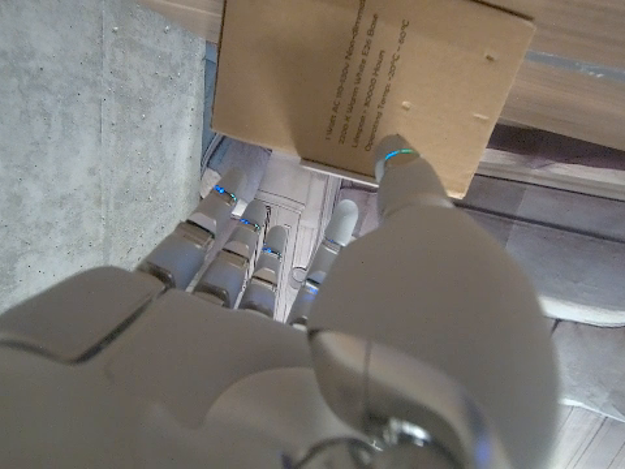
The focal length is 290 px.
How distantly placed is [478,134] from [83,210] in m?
0.44

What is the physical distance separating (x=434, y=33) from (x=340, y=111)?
5.5 cm

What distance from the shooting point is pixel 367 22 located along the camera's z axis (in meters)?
0.14

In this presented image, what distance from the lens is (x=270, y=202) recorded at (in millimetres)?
530

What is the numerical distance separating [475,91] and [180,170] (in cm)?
50.8

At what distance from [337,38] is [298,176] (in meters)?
0.37

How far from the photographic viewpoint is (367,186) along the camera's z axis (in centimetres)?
48.9

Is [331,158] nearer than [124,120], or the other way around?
[331,158]

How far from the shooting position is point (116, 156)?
0.39m

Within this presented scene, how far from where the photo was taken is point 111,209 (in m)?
0.41

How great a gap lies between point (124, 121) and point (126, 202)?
0.362 ft

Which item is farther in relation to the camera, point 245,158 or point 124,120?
point 245,158

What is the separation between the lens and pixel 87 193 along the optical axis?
36.8cm

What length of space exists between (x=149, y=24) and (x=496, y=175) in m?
0.53

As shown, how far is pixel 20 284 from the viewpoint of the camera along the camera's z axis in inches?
12.51

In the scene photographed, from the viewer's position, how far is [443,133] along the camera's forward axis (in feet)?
0.53

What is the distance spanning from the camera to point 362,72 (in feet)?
0.49

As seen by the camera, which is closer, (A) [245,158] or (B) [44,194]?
(B) [44,194]

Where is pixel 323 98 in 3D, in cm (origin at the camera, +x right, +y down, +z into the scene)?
(0.5, -6.5, 15.2)

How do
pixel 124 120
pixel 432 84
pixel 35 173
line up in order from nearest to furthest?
pixel 432 84, pixel 35 173, pixel 124 120

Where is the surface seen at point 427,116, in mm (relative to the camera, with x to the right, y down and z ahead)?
(61, -58, 158)

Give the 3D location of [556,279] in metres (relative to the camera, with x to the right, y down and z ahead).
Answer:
(0.364, 0.063, 0.440)

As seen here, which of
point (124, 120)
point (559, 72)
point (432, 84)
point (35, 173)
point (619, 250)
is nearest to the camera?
point (432, 84)
